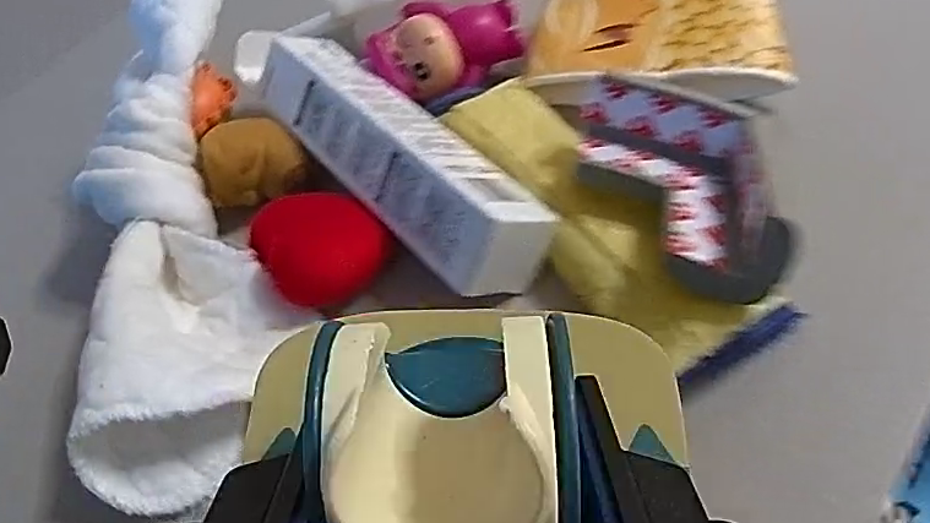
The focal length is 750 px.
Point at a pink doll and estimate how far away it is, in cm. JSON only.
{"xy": [446, 43], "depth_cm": 28.2}
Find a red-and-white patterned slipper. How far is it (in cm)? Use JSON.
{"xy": [685, 178], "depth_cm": 21.7}
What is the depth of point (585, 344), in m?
0.123
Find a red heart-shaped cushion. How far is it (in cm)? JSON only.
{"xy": [324, 245], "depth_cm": 22.5}
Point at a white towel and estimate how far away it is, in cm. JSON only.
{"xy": [164, 251], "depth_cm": 23.6}
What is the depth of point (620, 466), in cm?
9.2
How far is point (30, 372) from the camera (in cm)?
25.2
